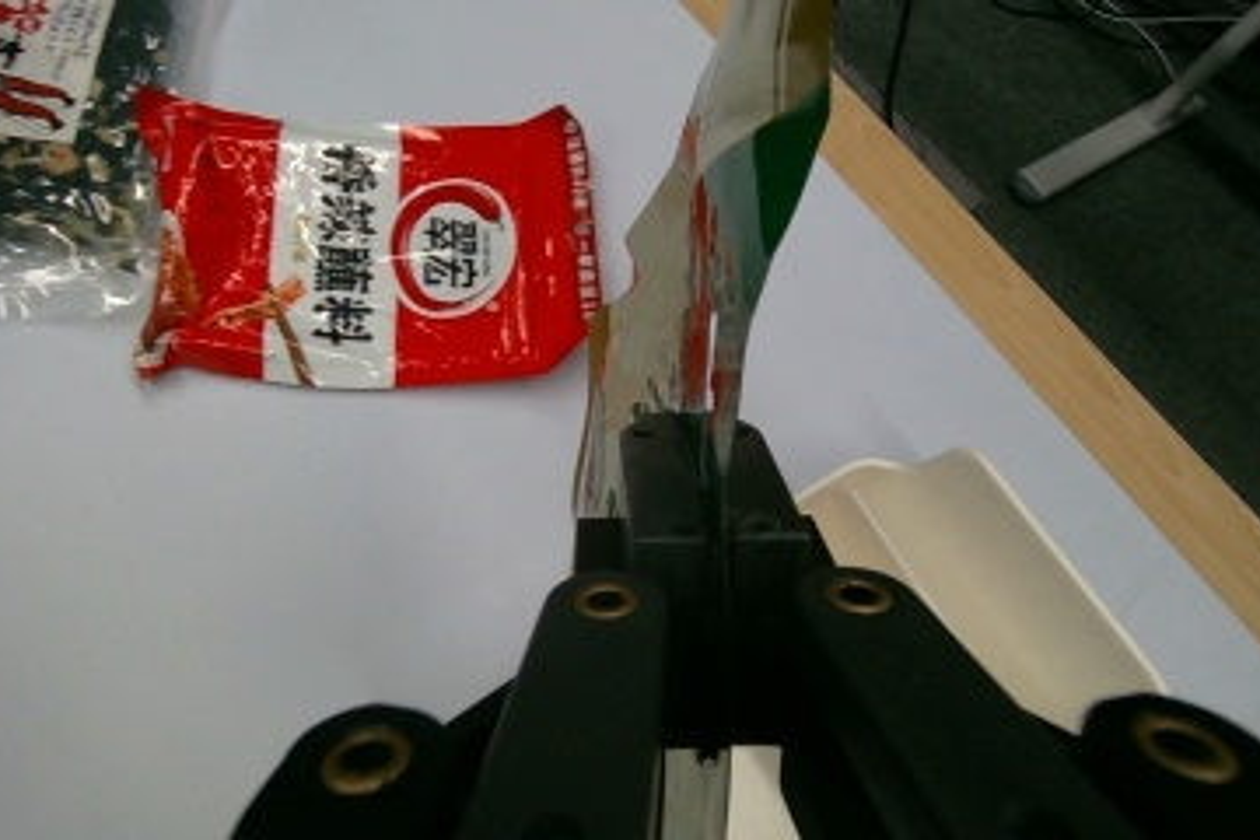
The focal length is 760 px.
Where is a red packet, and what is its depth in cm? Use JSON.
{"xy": [379, 257], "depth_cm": 37.7}
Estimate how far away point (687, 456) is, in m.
0.099
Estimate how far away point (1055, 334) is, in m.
0.453
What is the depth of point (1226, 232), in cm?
143.1
